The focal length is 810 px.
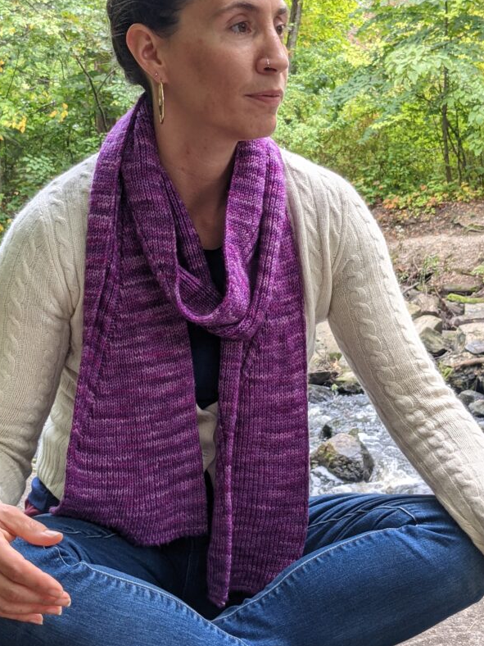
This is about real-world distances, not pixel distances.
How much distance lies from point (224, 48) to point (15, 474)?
778 millimetres

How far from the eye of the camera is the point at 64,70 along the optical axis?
8.24 m

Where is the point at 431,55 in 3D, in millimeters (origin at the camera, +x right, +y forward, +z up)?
(1810, 7693, 2558)

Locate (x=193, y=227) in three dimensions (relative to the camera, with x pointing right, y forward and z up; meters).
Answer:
(-0.08, 1.39, 0.16)

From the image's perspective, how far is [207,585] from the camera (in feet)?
4.56

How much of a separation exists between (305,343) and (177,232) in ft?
0.99

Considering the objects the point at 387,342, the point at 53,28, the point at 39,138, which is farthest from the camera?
the point at 39,138

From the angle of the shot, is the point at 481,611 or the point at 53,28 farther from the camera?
the point at 53,28

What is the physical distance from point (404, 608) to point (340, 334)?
472mm

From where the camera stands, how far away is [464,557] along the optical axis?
1.27 metres

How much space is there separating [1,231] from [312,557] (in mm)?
7863

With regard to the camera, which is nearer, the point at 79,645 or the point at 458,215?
the point at 79,645

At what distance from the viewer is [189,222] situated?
139 centimetres

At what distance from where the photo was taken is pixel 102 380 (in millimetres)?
1337

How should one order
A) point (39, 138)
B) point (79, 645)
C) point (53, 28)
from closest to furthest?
point (79, 645) < point (53, 28) < point (39, 138)

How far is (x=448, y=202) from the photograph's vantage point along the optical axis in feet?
28.8

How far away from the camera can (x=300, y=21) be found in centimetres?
1012

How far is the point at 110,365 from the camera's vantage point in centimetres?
134

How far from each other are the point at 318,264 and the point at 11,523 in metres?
0.67

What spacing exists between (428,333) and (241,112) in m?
4.32

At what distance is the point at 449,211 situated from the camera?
8.55 meters

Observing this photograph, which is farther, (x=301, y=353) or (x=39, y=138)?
(x=39, y=138)

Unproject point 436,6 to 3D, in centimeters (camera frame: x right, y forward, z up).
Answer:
(195, 808, 318)
